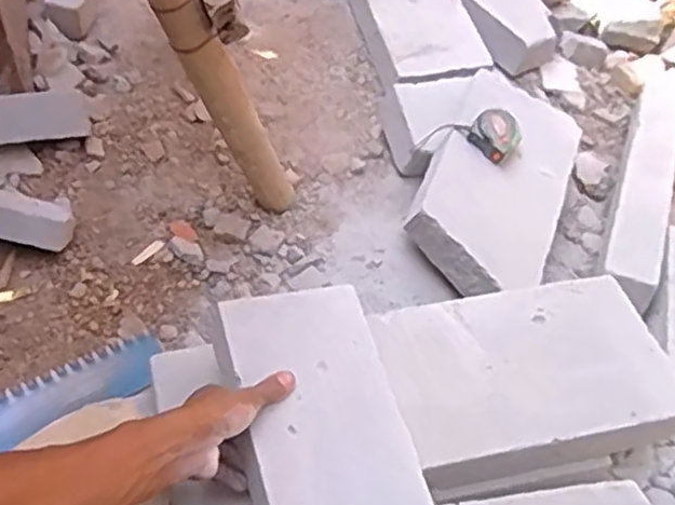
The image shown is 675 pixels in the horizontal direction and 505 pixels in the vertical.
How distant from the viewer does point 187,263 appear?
1.103 meters

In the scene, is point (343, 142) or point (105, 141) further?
point (343, 142)

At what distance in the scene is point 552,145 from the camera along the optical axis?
124.9 cm

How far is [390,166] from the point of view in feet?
4.374

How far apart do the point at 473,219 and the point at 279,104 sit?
47.8cm

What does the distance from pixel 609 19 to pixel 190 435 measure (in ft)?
5.336

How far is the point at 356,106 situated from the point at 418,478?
2.900 feet

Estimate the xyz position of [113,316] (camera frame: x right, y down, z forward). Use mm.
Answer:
(-321, 92, 1037)

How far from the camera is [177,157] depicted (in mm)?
1248

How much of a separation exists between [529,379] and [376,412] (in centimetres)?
25.0

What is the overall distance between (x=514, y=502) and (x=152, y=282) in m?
0.579

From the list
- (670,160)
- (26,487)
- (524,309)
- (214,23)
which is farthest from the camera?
(670,160)

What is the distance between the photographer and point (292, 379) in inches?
27.48

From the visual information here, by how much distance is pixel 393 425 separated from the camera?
716 mm

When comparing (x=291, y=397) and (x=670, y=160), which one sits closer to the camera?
(x=291, y=397)

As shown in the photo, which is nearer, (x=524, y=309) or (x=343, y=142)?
(x=524, y=309)

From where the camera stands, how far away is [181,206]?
3.893 ft

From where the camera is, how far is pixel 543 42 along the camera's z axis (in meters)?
1.562

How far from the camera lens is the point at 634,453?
3.303 ft

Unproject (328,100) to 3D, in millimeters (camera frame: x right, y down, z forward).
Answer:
(-19, -292, 1428)

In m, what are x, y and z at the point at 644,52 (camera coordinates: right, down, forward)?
(0.704, -0.465, 1.800)

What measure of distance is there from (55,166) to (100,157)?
0.247ft

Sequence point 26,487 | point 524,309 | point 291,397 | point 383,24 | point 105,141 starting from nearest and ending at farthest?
point 26,487, point 291,397, point 524,309, point 105,141, point 383,24
